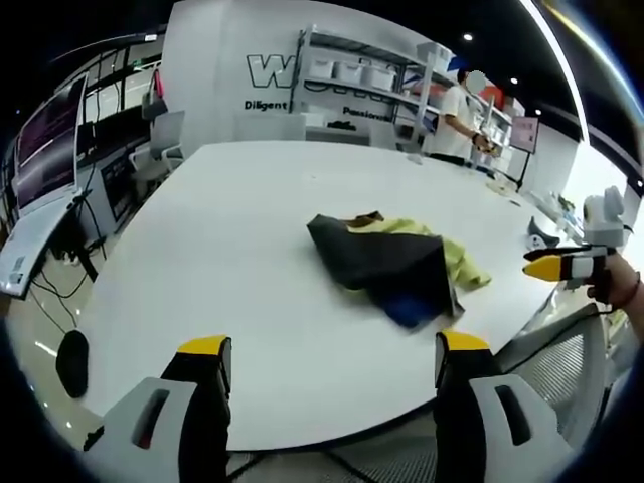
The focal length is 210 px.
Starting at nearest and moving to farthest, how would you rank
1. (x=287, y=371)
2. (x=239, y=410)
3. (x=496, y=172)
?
(x=239, y=410) < (x=287, y=371) < (x=496, y=172)

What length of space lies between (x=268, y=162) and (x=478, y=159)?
3.479 metres

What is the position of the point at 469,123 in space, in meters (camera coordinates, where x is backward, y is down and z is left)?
(-1.191, -0.912, -1.102)

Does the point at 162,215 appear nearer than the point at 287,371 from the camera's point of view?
No

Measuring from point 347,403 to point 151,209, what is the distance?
0.551 meters

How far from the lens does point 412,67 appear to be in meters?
2.106

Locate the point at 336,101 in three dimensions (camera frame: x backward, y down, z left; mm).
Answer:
(-2407, -1864, -128)

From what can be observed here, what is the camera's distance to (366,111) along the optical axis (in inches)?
102.39

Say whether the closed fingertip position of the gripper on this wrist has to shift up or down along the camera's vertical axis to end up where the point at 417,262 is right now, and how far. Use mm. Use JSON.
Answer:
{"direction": "up", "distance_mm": 24}

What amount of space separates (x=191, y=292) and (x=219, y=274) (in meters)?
0.051

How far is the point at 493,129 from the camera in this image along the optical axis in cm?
259.1

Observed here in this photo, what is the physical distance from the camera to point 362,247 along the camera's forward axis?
0.280m

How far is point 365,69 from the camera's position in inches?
68.56

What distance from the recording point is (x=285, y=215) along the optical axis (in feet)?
1.395

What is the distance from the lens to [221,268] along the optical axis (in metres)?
0.289

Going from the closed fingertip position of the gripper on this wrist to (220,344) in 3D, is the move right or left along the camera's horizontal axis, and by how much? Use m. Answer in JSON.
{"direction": "left", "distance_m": 0.050}

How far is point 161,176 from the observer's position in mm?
1396

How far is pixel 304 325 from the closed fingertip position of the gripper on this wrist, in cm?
12.6

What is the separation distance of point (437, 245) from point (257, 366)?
10.54 inches

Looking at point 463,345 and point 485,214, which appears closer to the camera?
point 463,345

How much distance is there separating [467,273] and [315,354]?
11.18 inches

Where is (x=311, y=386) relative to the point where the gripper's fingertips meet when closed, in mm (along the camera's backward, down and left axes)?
(-54, 96, 13)

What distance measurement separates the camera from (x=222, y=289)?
0.259 m

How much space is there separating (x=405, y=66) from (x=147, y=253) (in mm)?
3491

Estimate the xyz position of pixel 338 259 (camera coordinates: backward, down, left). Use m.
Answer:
(-0.283, 0.024, -0.015)

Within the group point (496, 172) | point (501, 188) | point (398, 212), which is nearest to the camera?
point (398, 212)

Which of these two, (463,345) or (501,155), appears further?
(501,155)
